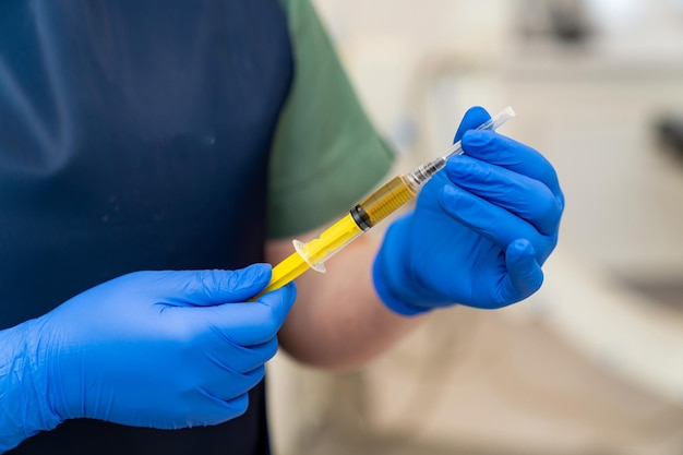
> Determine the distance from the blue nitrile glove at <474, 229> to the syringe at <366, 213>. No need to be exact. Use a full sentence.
The segment joining the blue nitrile glove at <474, 229> and the syringe at <366, 213> has a length of 6cm.
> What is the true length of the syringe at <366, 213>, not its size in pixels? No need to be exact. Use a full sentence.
Tip to tip, the syringe at <366, 213> measures about 17cm.
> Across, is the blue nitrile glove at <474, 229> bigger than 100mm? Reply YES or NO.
NO
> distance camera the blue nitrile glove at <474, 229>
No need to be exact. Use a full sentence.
The z-distance from the camera to the blue nitrile glove at <474, 229> is 59cm.
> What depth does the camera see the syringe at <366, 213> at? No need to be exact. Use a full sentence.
The syringe at <366, 213> lies at roughly 59cm from the camera.
